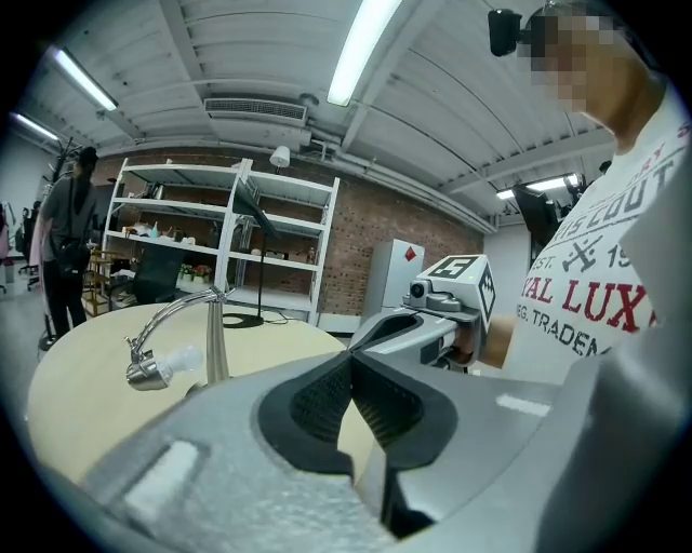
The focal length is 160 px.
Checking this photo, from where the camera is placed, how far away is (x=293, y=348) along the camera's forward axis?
53.7 centimetres

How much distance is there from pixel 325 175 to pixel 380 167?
0.783m

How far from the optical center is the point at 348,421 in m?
0.269

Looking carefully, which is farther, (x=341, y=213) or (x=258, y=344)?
(x=341, y=213)

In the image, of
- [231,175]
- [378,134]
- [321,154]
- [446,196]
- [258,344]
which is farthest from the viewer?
[446,196]

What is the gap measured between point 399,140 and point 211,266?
117.11 inches

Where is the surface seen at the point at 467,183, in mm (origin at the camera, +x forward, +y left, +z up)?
(1961, -1858, 1417)

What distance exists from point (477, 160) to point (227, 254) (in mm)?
3230

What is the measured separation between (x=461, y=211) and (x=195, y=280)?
13.622 feet

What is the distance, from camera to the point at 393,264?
1885 mm

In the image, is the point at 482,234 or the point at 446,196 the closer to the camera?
the point at 446,196

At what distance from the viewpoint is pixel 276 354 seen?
47.0cm

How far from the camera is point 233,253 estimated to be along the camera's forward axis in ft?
4.453

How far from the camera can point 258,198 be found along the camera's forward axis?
6.154 ft

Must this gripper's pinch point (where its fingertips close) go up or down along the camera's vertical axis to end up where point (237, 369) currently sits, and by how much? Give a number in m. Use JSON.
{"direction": "down", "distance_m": 0.198}

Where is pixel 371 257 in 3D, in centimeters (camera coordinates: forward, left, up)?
(244.6, -38.0, 26.8)

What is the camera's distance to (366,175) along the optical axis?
2112mm

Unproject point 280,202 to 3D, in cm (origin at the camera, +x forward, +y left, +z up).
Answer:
(200.3, 88.5, 98.2)

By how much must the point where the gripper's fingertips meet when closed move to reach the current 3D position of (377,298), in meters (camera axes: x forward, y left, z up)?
(1.903, -0.388, -0.243)

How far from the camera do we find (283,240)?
2.054m

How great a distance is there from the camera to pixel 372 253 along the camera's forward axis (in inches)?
96.08

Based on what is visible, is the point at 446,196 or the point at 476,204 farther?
the point at 476,204

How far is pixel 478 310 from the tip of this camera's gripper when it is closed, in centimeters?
13.5

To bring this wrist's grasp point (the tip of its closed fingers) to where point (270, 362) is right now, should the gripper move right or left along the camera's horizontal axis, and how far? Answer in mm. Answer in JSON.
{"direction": "left", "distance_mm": 231}

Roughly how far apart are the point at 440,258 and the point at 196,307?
11.136 ft

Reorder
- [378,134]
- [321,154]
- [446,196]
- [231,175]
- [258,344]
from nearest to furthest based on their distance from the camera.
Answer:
[258,344] → [231,175] → [378,134] → [321,154] → [446,196]

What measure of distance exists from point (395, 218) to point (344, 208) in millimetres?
856
